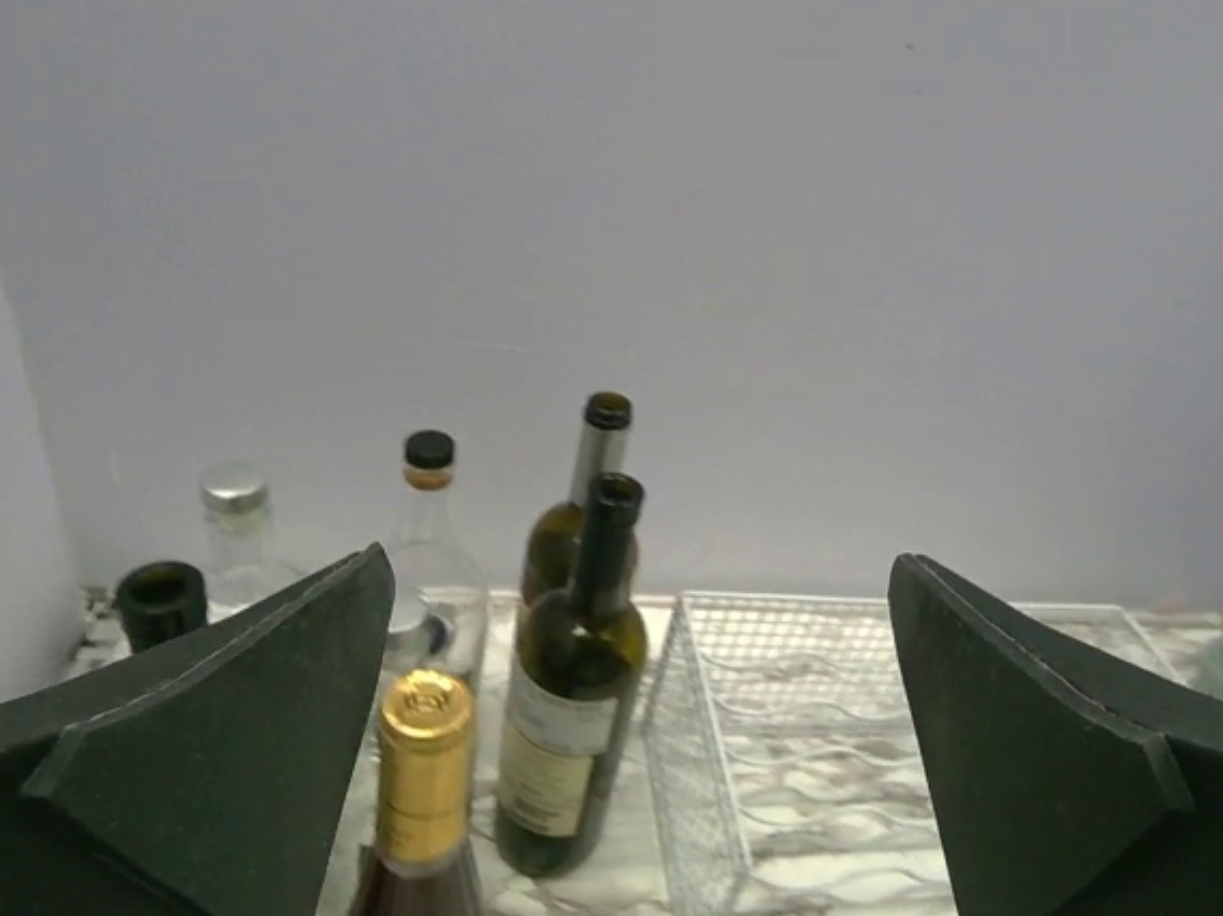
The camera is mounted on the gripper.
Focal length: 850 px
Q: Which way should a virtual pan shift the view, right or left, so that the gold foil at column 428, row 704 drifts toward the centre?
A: left
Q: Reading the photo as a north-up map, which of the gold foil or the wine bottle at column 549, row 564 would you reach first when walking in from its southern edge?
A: the gold foil
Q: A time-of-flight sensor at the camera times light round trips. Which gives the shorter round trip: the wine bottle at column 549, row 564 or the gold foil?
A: the gold foil
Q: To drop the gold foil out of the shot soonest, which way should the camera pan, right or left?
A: right
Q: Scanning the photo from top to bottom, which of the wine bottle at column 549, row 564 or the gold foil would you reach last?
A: the gold foil
